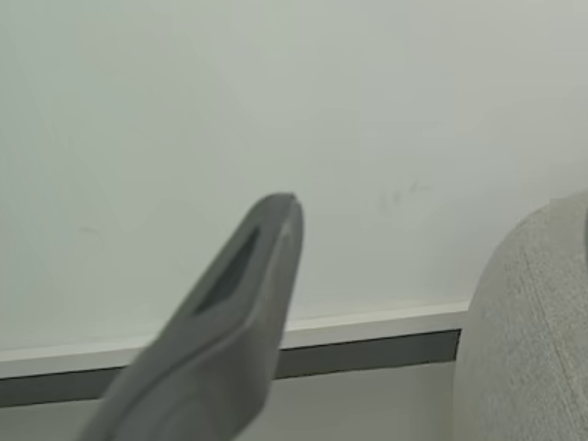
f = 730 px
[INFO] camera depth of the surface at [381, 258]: 0.70 m
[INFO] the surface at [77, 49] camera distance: 0.62 m
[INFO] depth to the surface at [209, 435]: 0.08 m
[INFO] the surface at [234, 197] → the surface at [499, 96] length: 0.25 m
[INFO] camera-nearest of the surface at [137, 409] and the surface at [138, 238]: the surface at [137, 409]
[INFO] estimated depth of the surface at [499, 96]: 0.60 m
